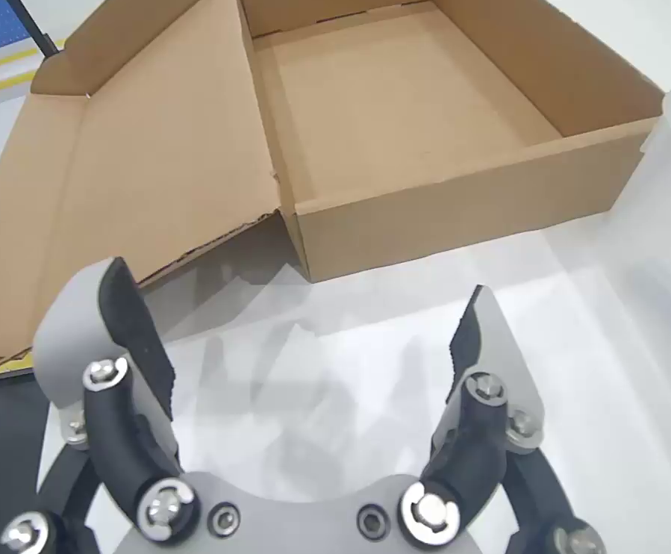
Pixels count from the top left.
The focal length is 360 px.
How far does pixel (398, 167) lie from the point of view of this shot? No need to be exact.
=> About 27 centimeters.
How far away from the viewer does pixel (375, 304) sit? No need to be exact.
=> About 22 centimeters.
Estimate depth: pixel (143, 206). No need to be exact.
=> About 21 centimeters.
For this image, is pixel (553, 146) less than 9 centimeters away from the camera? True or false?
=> False.
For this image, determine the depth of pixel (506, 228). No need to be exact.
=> About 23 centimeters.
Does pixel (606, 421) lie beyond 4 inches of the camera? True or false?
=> True.
